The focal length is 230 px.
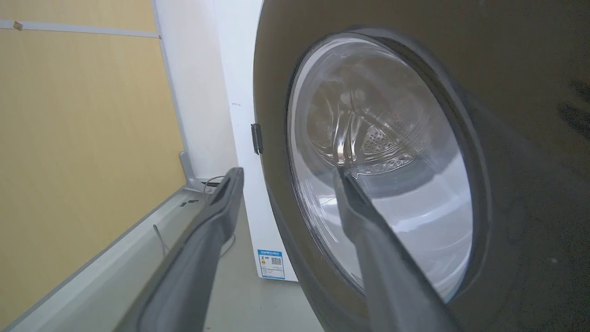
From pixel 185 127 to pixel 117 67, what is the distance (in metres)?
0.38

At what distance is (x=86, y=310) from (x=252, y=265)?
50.7 cm

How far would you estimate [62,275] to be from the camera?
25.24 inches

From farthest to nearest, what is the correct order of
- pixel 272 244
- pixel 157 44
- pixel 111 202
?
pixel 157 44
pixel 111 202
pixel 272 244

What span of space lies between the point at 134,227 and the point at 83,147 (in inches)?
14.23

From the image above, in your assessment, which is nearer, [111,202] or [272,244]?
[272,244]

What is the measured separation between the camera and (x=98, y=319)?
0.61m

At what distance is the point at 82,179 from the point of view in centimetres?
69.1

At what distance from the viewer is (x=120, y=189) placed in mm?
812

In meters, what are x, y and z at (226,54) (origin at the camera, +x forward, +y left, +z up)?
(0.425, 0.125, 0.202)

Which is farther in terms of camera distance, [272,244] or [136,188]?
[136,188]

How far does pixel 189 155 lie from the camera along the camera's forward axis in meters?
1.16

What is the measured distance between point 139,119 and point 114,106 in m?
0.11

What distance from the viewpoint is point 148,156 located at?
0.92 m

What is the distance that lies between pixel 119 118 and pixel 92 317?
2.086 feet

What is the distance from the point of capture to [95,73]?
0.70m

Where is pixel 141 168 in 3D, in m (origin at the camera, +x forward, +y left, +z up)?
(0.894, 0.605, -0.033)

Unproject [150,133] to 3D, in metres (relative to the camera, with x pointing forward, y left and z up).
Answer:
(0.927, 0.588, 0.113)

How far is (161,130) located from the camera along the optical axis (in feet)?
3.22

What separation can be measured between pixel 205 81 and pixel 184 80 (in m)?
0.10

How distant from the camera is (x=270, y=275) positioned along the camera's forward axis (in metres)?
0.65

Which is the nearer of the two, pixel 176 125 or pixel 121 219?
pixel 121 219

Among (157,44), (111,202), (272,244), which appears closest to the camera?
(272,244)
